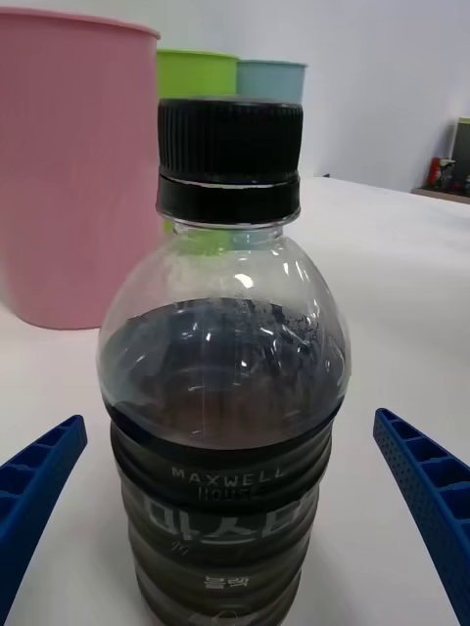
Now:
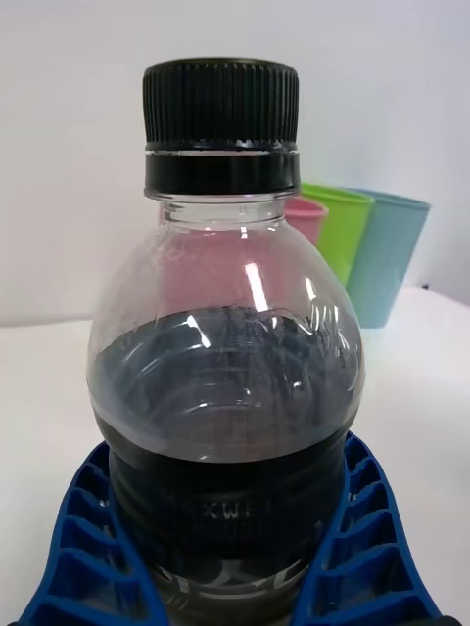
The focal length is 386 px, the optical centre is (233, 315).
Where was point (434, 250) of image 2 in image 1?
[328, 133]
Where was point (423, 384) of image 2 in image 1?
[327, 252]
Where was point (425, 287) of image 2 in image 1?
[327, 176]
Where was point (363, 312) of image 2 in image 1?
hidden
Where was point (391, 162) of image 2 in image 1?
[260, 29]
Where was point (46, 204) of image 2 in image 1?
out of view
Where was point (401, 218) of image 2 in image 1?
[277, 80]
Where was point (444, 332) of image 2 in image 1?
[346, 207]
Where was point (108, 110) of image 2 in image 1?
out of view
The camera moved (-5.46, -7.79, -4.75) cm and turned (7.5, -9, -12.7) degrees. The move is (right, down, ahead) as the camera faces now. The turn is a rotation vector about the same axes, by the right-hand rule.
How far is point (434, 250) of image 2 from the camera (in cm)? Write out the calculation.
Same point in image 1: (328, 133)
Lens distortion: small
With the camera's turn undone = (328, 133) rotated by (-7.5, 9, 12.7) degrees = (422, 214)
Disparity in y = 214 - 250 = -36 px
Pixels from centre = 214 - 315 = -101 px
Depth = (focal length · move down - pixels from centre · move ahead) / disparity = (386 · (-7.79) - (-101) · (-4.75)) / (-36) = (-3006.94 - 479.75) / (-36) = -3486.69 / (-36) = 96.9 cm
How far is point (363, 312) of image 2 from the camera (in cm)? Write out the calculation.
Same point in image 1: hidden, so can't triangulate
Estimated depth ≈ 67.7 cm
